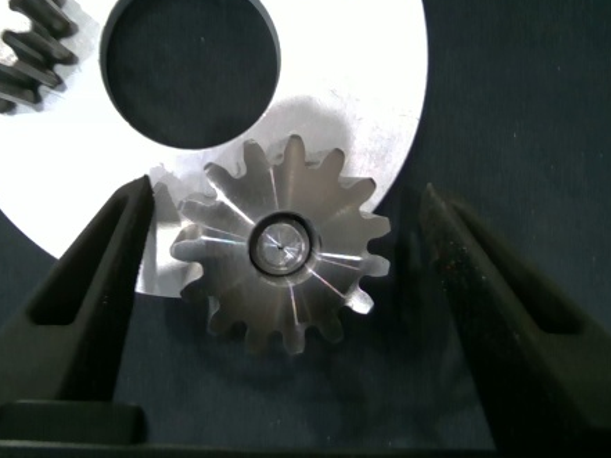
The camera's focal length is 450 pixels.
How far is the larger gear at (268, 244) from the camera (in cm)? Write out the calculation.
Actual size ~ 4.6 cm
Opposite edges: (173, 244), (366, 244)
Size in the image = 366 - 173 = 193 px
Distance from the camera = focal length * actual size / size in the image = 450 * 4.6 / 193 = 10.7 cm
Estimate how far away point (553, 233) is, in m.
0.146
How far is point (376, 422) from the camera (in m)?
0.147
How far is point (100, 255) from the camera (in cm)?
10.0
